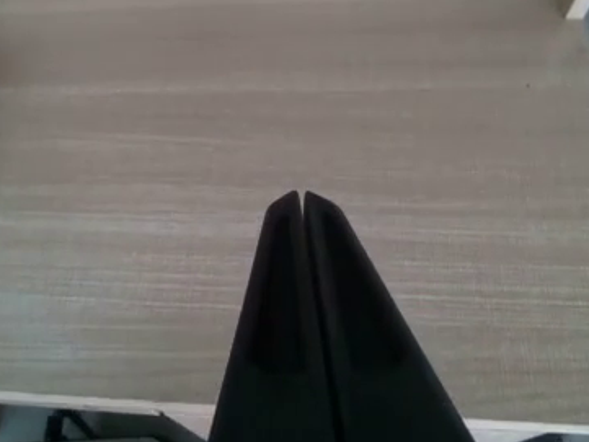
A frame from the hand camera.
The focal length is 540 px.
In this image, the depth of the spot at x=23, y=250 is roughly 15 inches.
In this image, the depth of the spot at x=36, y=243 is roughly 15 inches.
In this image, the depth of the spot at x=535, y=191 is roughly 16 inches.
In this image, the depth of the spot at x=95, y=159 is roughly 16 inches.
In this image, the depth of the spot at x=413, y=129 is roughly 17 inches.
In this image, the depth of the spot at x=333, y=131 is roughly 16 inches.
